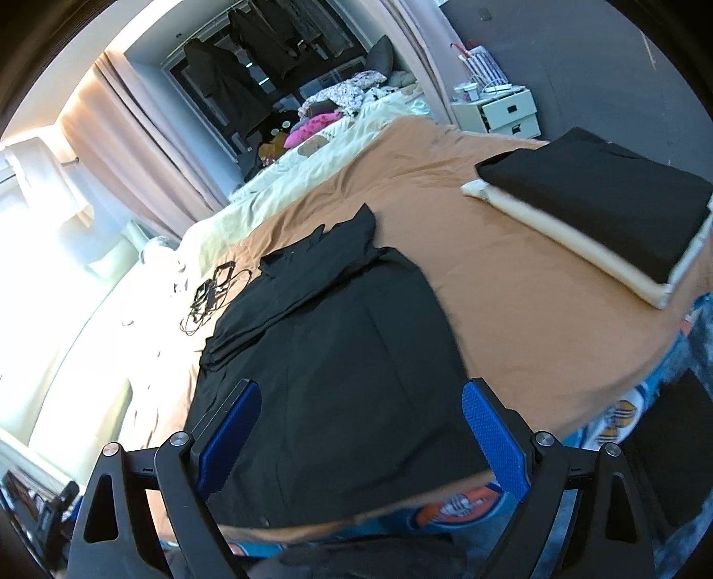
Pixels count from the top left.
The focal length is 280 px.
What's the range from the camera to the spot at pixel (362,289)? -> 0.438 m
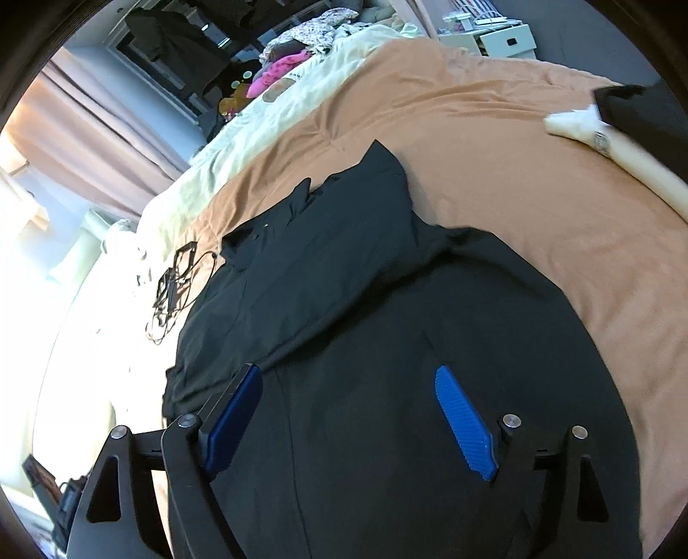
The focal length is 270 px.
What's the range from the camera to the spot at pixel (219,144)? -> 1.151 m
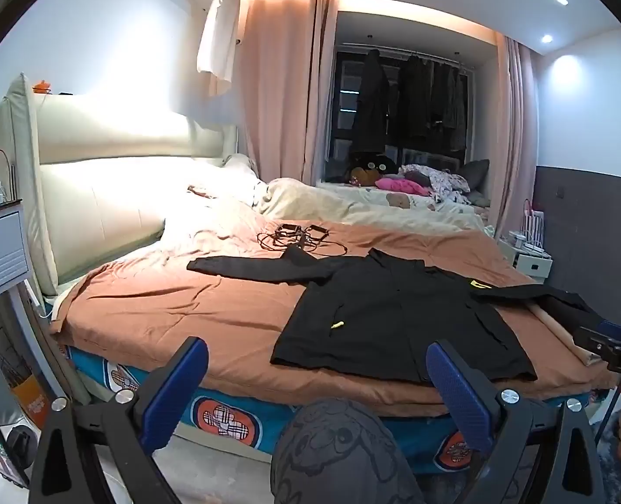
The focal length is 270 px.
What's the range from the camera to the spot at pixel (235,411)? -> 0.438 m
